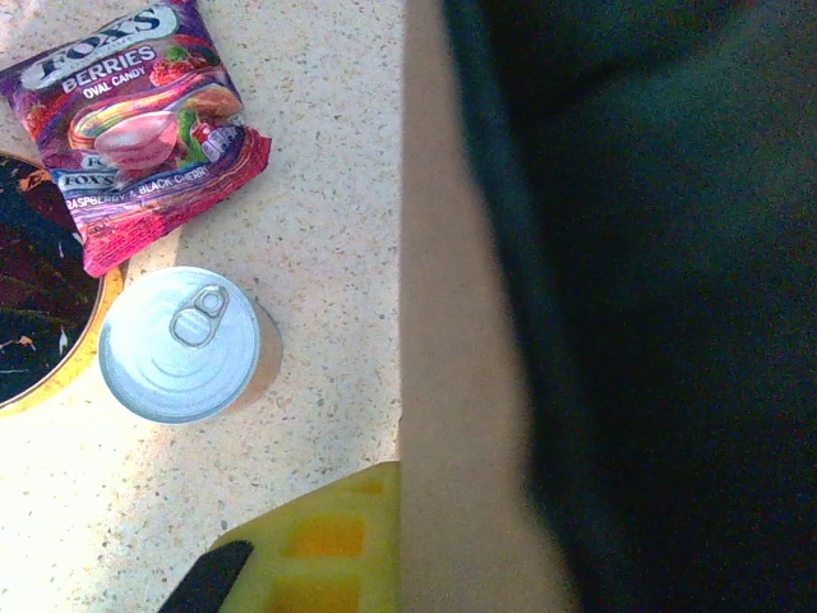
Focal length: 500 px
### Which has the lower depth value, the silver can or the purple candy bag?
the silver can

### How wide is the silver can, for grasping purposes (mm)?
74 millimetres

